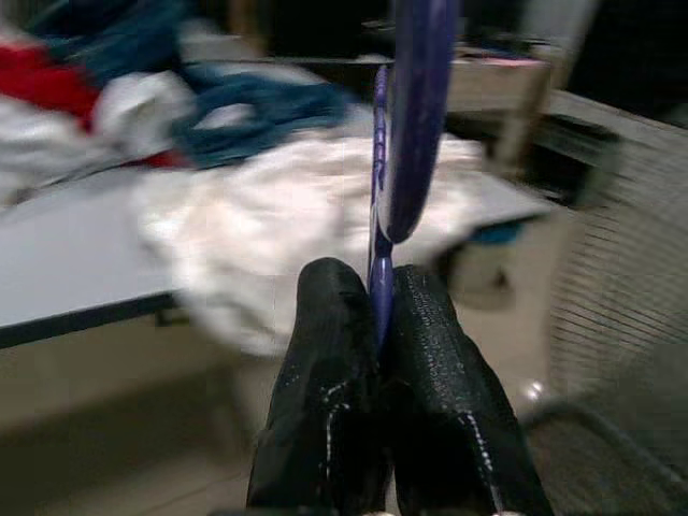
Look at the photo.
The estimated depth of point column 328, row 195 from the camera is 40.4 cm.
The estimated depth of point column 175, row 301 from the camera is 30.2 cm.
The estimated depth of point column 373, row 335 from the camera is 7.0 cm.
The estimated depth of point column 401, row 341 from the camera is 6.9 cm.
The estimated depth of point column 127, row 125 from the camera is 40.2 cm.
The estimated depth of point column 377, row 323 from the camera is 7.4 cm.
